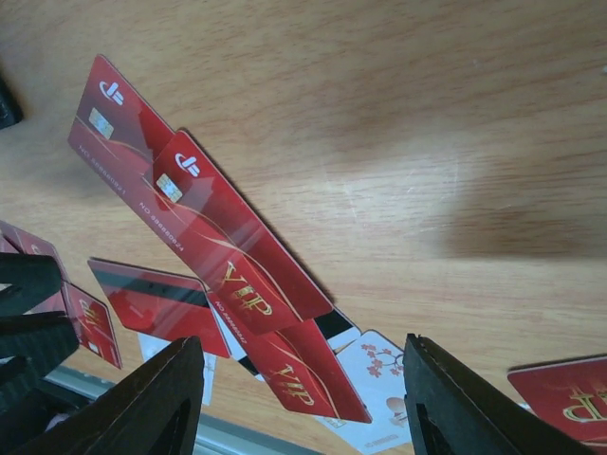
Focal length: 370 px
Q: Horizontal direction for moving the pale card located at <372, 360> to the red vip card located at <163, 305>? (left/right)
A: Left
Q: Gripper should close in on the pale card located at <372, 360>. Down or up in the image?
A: Down
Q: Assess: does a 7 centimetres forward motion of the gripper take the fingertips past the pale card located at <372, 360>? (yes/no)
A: Yes
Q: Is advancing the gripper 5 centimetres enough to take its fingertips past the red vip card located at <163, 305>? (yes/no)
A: No
